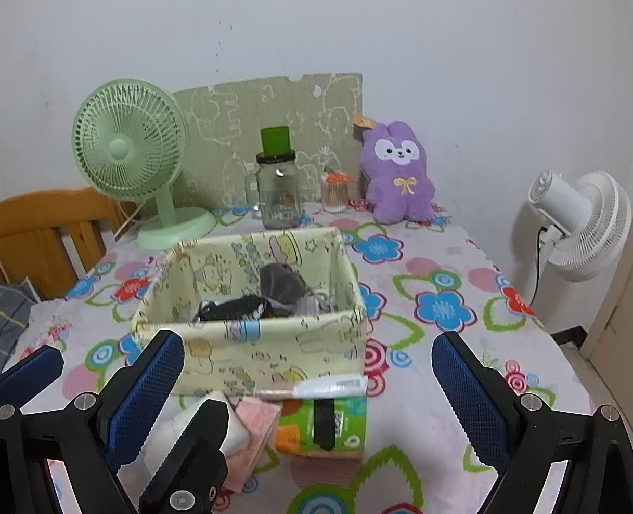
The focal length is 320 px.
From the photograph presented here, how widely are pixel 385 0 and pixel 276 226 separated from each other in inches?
20.76

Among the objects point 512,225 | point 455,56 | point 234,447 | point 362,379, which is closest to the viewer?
point 234,447

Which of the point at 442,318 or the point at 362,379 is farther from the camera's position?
the point at 442,318

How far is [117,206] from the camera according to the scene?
25.51 inches

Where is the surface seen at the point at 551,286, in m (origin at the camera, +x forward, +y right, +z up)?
(0.909, 0.830, -0.111)

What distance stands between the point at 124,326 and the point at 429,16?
799 millimetres

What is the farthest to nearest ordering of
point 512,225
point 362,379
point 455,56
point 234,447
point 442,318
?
point 512,225 > point 455,56 > point 442,318 > point 362,379 > point 234,447

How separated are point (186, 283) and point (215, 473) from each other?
0.304m

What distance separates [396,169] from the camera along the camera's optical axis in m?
0.567

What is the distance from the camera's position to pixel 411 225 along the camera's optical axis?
576 millimetres

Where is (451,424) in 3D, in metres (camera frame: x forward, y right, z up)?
(0.237, 0.119, -0.148)

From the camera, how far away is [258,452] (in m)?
0.225

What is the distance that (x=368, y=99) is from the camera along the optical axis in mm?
608

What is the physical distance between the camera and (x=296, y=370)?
0.263 meters

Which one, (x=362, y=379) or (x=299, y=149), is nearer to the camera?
(x=362, y=379)

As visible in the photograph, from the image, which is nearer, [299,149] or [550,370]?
[550,370]

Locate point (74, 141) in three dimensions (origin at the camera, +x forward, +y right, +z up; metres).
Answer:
(0.402, -0.411, 0.193)

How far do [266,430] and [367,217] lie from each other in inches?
18.11

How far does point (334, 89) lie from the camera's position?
59.6 centimetres

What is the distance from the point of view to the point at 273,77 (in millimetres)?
577

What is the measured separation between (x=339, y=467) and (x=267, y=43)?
689 mm

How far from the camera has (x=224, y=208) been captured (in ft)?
2.335

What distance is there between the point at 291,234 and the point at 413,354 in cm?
18.7
